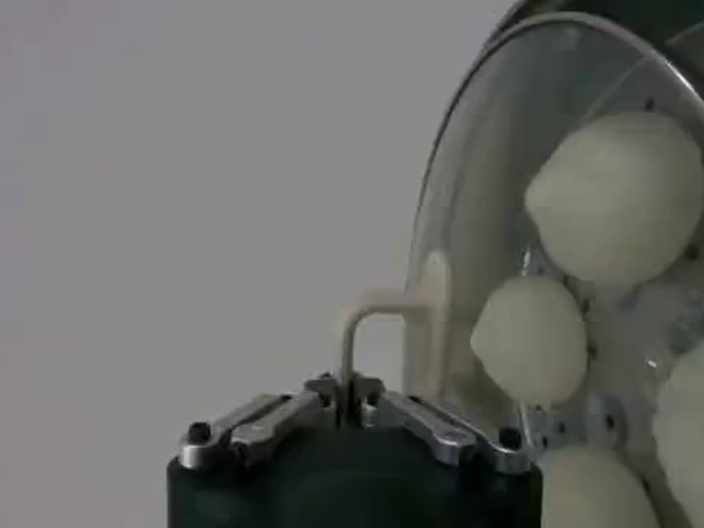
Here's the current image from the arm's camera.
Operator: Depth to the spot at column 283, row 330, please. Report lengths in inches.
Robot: 20.1
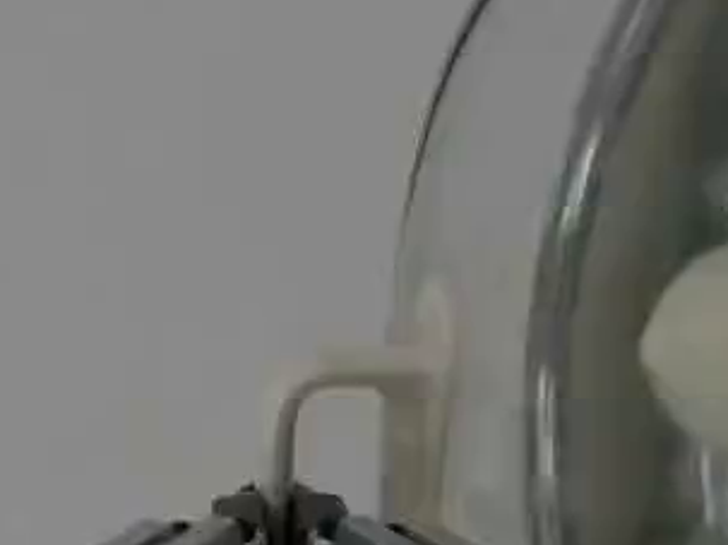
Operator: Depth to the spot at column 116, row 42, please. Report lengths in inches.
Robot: 17.9
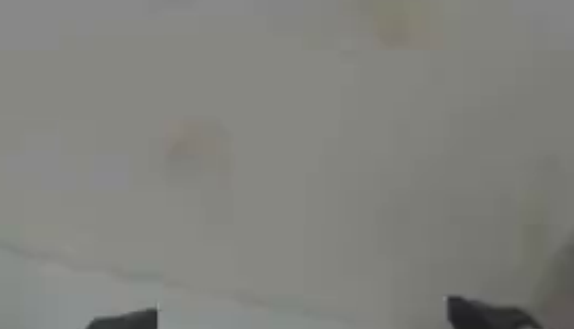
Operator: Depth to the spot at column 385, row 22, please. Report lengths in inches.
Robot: 27.4
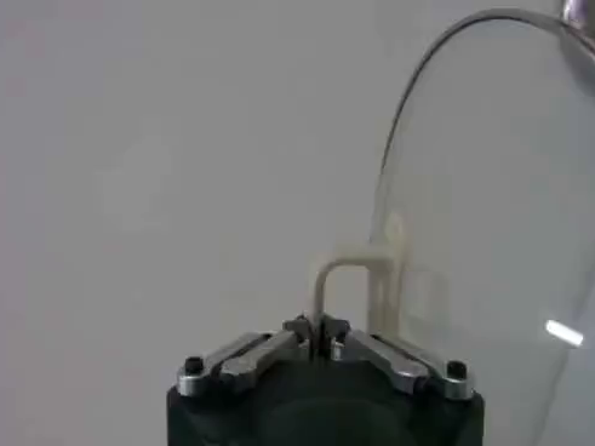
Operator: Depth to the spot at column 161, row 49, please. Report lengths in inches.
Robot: 18.6
